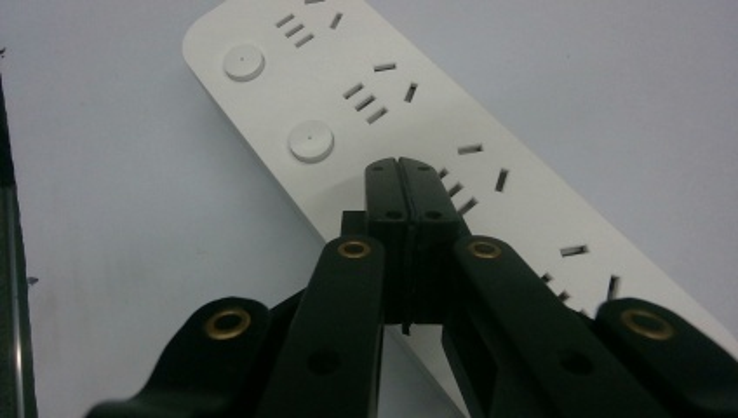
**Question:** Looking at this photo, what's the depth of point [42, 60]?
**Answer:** approx. 18.6 cm

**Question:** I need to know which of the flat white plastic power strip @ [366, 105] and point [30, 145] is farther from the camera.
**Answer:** point [30, 145]

